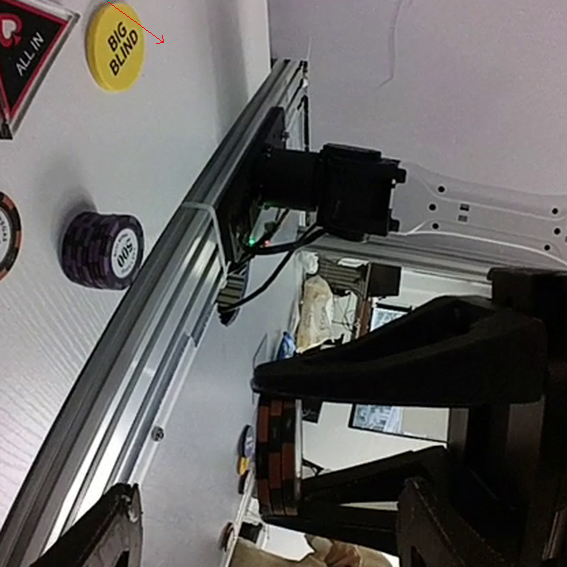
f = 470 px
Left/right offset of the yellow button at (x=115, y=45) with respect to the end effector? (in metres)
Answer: left 0.084 metres
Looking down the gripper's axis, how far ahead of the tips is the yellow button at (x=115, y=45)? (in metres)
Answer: 0.187 metres
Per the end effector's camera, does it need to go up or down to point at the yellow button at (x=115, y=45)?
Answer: up
